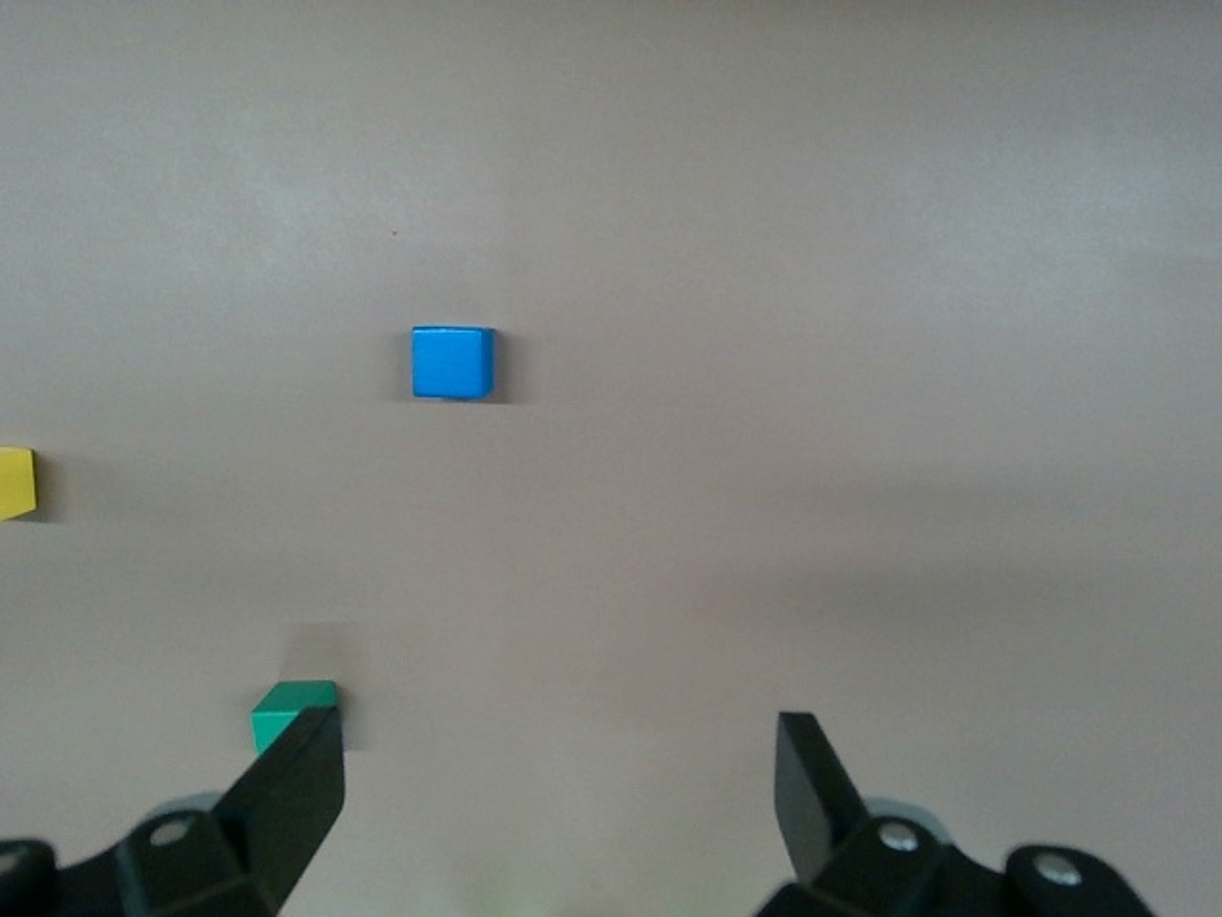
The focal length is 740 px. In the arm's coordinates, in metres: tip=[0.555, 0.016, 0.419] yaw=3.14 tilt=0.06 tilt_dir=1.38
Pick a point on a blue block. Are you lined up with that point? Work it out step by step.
Blue block: at (451, 358)
Spot straight below the gripper: (602, 444)
Gap right in the picture ≈ -0.104 m
Gap up in the picture ≈ 0.070 m
Picture right, in the arm's axes = (cos(yaw), sin(yaw)) = (cos(3.14), sin(3.14)) = (-1.000, 0.002)
Picture up, in the arm's axes = (-sin(yaw), cos(yaw)) = (-0.002, -1.000)
Move = gap right × picture right + gap up × picture up = -0.104 × (-1.000, 0.002) + 0.070 × (-0.002, -1.000) = (0.104, -0.070) m
New position = tip + move = (0.555, 0.016) + (0.104, -0.070) = (0.659, -0.054) m
Length of the move = √(0.104² + (-0.070)²) = 0.125 m
Lined up (within 0.02 m)? 0.125 ≥ 0.02, so no
